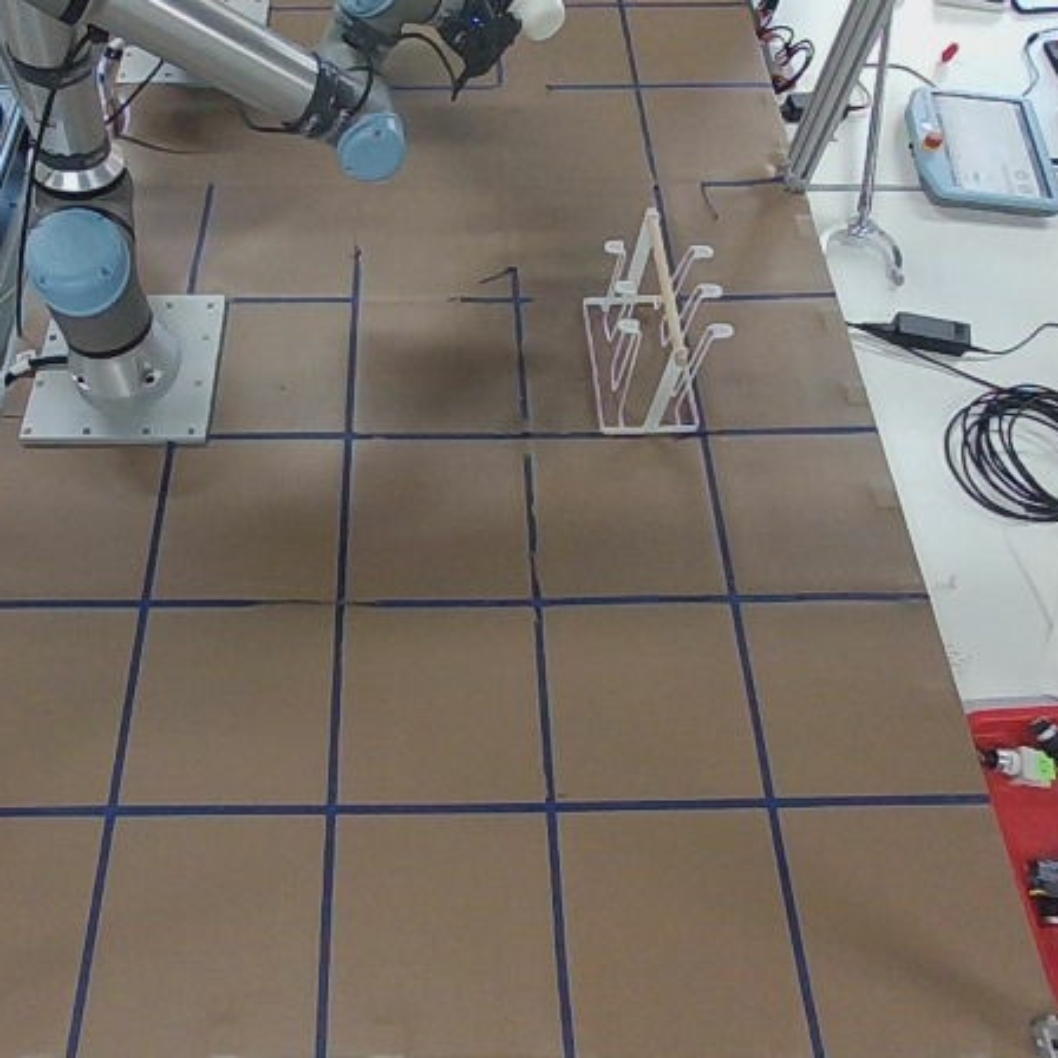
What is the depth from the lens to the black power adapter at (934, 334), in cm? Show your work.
Actual span ~ 11.0 cm
Opposite edges: (897, 328), (971, 339)
Span in pixels = sqrt((971 - 897)**2 + (339 - 328)**2) = 75 px
Focal length ~ 870 px
Depth = focal length * actual span / span in pixels = 870 * 11.0 / 75 = 127.6 cm
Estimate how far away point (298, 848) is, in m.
0.924
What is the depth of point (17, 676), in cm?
102.0
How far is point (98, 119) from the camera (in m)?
1.022
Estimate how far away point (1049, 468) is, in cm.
122.7
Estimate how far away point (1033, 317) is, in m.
1.365
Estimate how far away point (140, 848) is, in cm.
92.7
